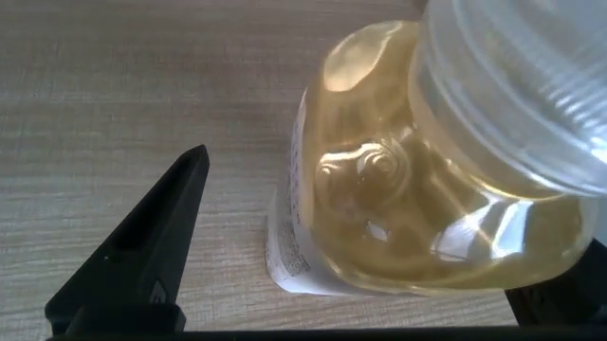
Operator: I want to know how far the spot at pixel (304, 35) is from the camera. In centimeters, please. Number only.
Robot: 25.1
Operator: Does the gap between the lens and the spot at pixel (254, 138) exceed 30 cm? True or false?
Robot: false
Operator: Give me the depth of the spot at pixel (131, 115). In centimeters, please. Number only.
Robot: 19.2
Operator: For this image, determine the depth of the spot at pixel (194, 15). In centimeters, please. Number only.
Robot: 23.5
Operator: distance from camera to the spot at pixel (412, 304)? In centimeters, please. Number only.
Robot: 18.2
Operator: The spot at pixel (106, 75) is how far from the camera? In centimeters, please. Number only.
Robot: 19.9
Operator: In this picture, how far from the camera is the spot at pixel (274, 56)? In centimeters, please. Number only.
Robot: 23.5
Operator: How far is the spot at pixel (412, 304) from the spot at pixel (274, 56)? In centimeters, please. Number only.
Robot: 19.5
